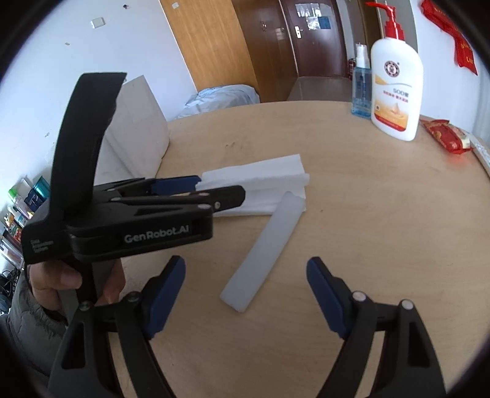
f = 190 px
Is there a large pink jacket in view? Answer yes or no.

No.

